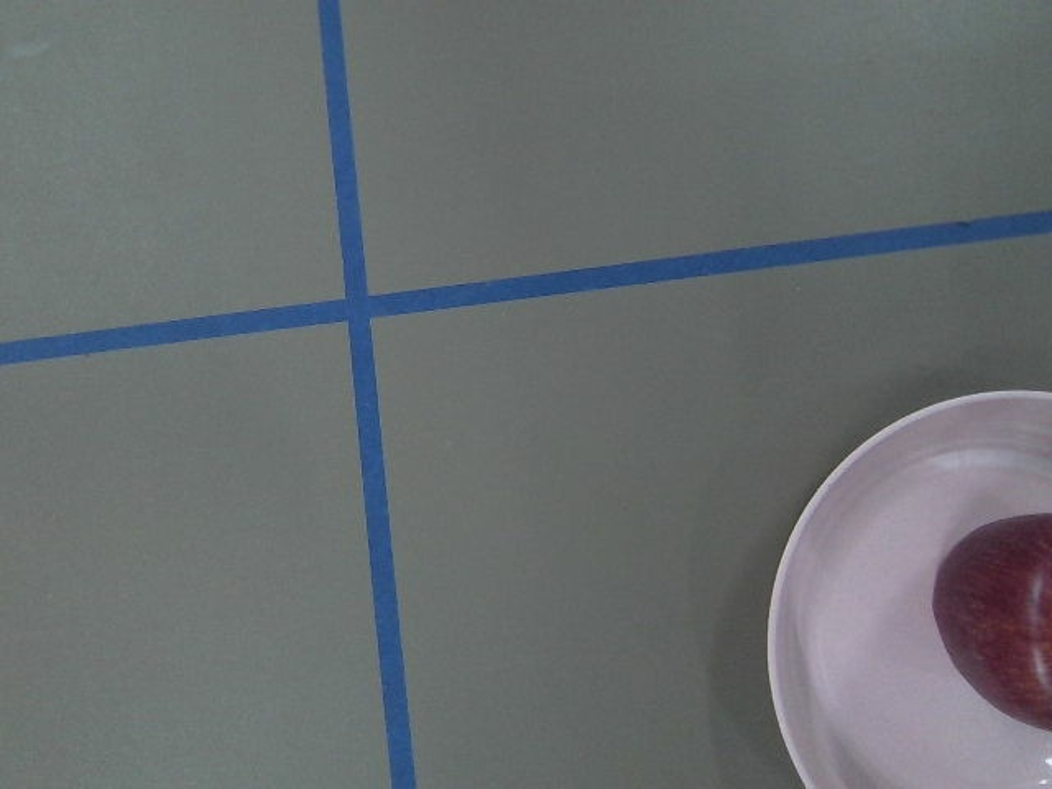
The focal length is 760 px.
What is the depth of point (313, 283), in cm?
34.3
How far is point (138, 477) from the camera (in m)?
0.339
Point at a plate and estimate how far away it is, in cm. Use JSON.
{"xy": [855, 609], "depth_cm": 31.5}
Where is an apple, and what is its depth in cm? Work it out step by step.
Location: (1003, 618)
Opposite edges: (992, 523), (992, 704)
Size in pixels = 704 - 523 = 181 px
True size: about 6.5 cm
Depth = focal length * true size / size in pixels = 760 * 6.5 / 181 = 27.3 cm
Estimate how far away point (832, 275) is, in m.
0.334
